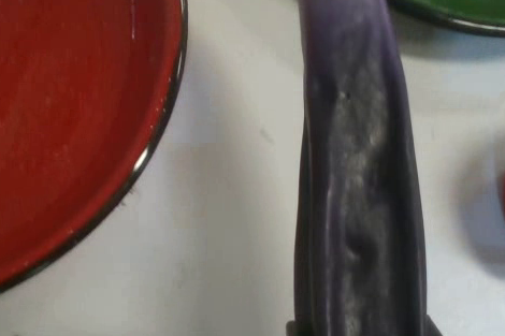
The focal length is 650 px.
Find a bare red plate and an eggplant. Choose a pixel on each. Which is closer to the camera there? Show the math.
Bare red plate: at (38, 92), depth: about 27.8 cm
Eggplant: at (360, 253), depth: about 15.9 cm
Depths: 15.9 < 27.8
Closer: eggplant
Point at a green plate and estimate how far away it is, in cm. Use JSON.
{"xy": [501, 12], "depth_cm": 28.6}
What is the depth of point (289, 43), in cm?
29.7
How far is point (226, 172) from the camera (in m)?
0.286
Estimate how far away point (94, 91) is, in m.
0.280
